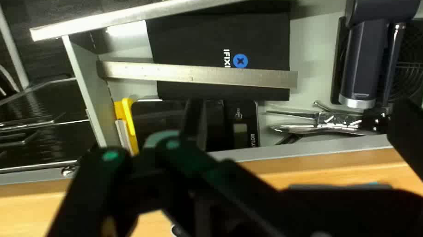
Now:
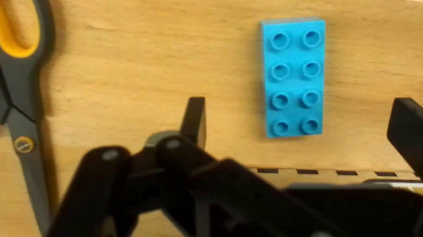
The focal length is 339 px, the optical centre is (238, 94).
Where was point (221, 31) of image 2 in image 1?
hidden
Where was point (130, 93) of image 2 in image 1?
hidden
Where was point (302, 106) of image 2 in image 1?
hidden
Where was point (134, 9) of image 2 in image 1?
hidden
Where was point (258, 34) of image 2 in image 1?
hidden
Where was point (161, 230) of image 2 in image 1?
out of view
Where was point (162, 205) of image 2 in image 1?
on the gripper
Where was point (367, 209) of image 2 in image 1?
on the gripper
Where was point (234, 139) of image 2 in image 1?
out of view
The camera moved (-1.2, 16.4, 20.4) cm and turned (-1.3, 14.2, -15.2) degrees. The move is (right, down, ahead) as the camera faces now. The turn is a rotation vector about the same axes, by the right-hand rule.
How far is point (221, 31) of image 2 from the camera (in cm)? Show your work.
Same point in image 1: hidden, so can't triangulate
Depth by eye: about 21.4 cm
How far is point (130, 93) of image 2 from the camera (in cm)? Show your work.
Same point in image 1: hidden, so can't triangulate
Depth by eye: about 22.9 cm
